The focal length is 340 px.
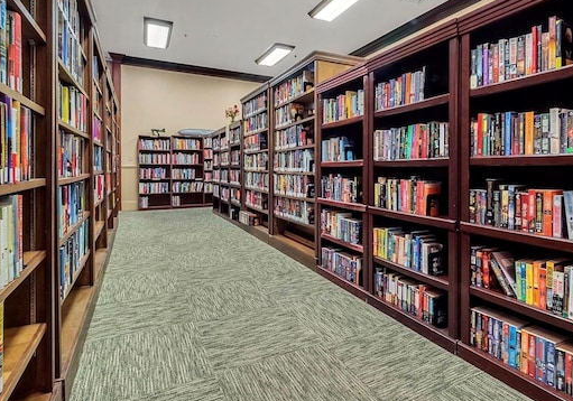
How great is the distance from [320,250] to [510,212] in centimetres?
177

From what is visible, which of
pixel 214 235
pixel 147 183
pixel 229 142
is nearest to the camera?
pixel 214 235

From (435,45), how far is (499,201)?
0.93 metres

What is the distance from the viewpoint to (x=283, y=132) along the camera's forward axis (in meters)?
3.90

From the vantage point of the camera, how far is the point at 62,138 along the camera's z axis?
172cm

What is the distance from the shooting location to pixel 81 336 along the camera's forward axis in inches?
70.4

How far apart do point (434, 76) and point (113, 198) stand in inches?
184

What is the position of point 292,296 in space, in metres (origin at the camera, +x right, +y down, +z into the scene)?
(0.04, 0.71, 2.56)

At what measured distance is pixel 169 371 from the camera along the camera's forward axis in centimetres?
166

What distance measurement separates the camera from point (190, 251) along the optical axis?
3857 mm

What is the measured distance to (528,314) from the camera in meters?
1.46

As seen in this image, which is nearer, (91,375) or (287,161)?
(91,375)

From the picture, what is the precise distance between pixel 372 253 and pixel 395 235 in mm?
260

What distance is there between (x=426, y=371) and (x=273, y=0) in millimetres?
4596

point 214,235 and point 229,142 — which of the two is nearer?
point 214,235

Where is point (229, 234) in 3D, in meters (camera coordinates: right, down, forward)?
(-0.80, 0.47, 4.78)

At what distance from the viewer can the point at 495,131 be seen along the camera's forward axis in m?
1.58

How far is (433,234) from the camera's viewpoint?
2.11m

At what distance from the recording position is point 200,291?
104 inches

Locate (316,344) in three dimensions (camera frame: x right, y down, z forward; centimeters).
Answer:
(17, 78, 186)

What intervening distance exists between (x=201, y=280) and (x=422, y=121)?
85.1 inches

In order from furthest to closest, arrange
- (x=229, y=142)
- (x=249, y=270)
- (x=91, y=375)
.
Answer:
(x=229, y=142), (x=249, y=270), (x=91, y=375)

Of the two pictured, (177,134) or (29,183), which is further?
(177,134)
